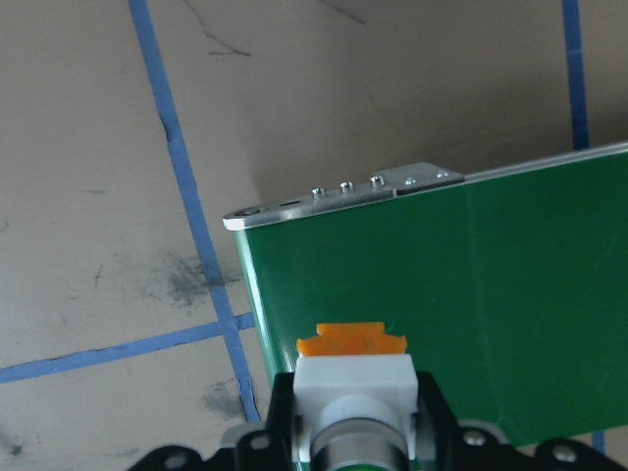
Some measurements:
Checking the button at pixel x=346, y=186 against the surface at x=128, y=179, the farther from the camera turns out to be the surface at x=128, y=179.
